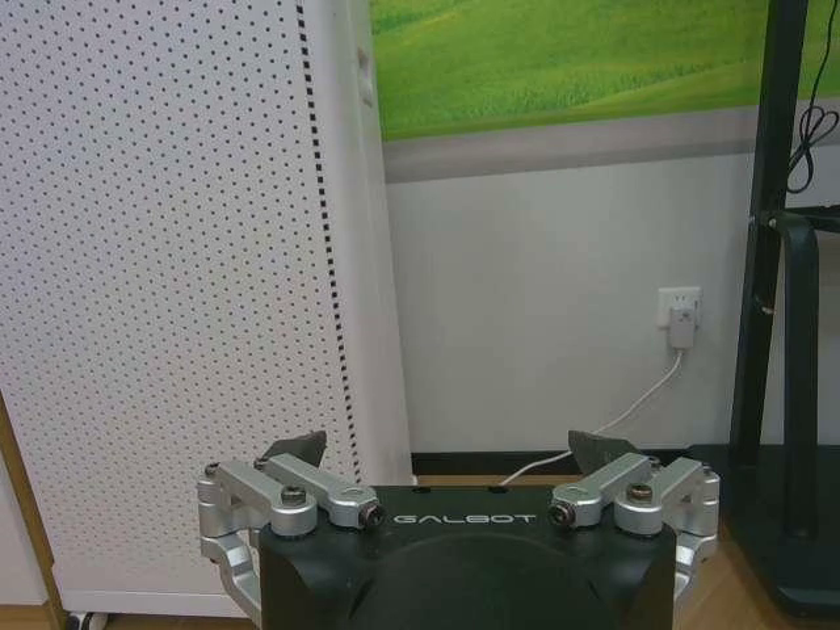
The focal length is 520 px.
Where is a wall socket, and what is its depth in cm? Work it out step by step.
Location: (675, 295)
Edges: (658, 307), (700, 307)
Size in pixels = 700 - 658 = 42 px
Real size ≈ 8.2 cm
Distance = focal length · real size / size in pixels = 520 · 8.2 / 42 = 101.5 cm
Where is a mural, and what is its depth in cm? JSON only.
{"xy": [467, 66], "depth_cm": 99.5}
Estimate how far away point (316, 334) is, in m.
0.66
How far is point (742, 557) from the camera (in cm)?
91.6
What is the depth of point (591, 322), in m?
1.11
